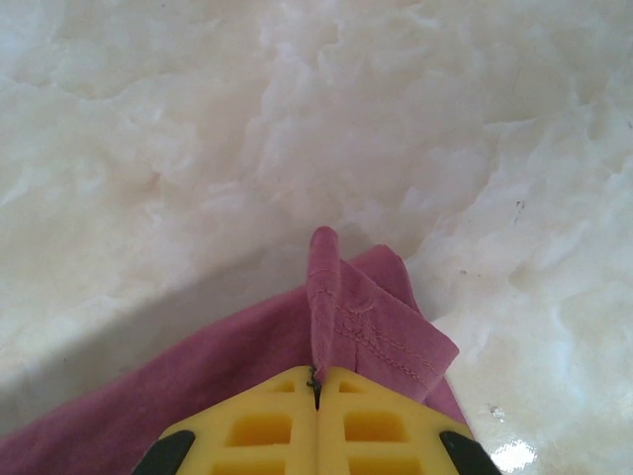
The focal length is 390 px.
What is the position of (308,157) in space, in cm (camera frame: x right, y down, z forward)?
(-0.4, -3.7, 17.4)

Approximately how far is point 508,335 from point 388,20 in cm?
15.1

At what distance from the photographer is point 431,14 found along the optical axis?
0.18 meters

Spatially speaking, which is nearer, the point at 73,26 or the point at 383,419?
the point at 383,419

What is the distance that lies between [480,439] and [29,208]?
22.2cm

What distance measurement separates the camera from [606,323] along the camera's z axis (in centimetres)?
16.3

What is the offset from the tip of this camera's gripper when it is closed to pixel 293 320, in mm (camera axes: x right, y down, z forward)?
(-10, -3, 65)

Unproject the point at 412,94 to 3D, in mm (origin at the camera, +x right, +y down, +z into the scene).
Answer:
(43, -66, 175)

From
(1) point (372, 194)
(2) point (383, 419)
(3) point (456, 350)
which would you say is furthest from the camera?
(1) point (372, 194)

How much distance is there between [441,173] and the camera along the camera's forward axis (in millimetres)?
171

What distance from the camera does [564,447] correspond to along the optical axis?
159mm

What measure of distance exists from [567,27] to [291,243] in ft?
0.53

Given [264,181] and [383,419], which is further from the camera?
[264,181]

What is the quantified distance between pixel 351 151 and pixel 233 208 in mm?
58

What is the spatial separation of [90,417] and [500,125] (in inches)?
8.40

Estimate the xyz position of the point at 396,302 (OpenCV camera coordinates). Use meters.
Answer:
(0.030, 0.023, 0.147)

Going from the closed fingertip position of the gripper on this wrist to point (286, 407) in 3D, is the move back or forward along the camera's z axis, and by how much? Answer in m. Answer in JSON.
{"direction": "back", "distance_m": 0.022}

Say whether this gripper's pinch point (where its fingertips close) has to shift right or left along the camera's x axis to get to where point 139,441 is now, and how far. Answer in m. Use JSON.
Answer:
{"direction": "left", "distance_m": 0.071}

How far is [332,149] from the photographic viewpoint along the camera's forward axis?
174 millimetres

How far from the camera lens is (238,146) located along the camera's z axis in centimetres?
17.5

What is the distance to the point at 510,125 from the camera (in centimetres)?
17.3

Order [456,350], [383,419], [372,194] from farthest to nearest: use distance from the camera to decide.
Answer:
[372,194]
[456,350]
[383,419]

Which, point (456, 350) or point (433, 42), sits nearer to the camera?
point (456, 350)

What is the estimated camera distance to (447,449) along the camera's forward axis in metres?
0.06

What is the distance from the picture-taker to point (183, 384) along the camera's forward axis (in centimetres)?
15.5

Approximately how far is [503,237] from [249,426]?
139mm

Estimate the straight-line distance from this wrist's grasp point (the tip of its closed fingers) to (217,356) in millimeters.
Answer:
76
